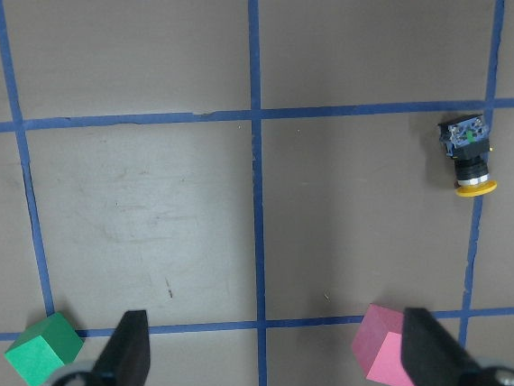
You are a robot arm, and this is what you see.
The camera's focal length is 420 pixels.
Q1. What direction, left or right, puts the gripper in line with the green cube at (x=50, y=344)?
A1. Left

Q2. How far should I advance the hand so its fingertips are level with the pink cube at (x=376, y=346)? Round it.
A2. 0.26 meters

Q3. Need to know: does aligning with the pink cube at (x=376, y=346) require a leftward move of the jaws?
A3. Nope

Q4. Which direction along the image's vertical axis must the gripper shift to point at the green cube at (x=50, y=344)?
A4. Down

Q5. How much farther forward along the gripper's pointing direction is the green cube at (x=50, y=344) than the fingertips? Round it.
A5. 0.25 meters

Q6. I'd like to know the vertical offset, gripper frame, from my fingers' line to the pink cube at (x=376, y=346). Round it.
A6. Down: 0.16 meters

